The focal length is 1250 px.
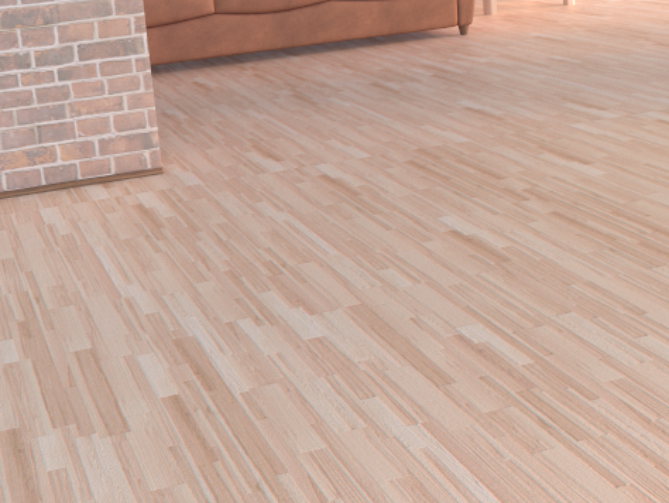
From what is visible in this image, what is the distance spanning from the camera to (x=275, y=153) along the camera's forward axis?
388cm

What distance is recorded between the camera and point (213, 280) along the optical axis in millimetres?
2731

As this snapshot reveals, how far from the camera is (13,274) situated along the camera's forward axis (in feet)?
9.47

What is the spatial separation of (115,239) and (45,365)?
2.63 feet

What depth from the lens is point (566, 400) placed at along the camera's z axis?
2010 millimetres

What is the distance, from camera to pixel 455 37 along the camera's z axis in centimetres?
601

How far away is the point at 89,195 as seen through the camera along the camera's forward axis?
355 cm

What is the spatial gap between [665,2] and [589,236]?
4.24 m

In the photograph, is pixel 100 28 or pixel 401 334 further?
pixel 100 28

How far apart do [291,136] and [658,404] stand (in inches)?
91.2

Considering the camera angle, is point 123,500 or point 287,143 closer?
point 123,500

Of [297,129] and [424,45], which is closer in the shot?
[297,129]

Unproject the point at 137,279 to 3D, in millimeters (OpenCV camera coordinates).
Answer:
(-435, 60, 2784)

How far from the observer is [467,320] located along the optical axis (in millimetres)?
2381

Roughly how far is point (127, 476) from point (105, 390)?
341 millimetres

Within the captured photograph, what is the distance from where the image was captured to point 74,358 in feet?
7.74

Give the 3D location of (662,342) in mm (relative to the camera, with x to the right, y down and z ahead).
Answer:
(572, 158, 2202)

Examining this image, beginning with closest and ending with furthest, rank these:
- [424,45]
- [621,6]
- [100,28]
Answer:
[100,28]
[424,45]
[621,6]

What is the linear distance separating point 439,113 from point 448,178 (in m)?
0.90

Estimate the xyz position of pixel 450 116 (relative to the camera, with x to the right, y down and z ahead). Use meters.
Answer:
(0.39, -0.46, 4.20)

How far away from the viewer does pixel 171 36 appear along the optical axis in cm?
556

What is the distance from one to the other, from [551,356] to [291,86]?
3.01 meters

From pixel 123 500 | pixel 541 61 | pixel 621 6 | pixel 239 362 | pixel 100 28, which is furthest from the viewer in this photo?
pixel 621 6
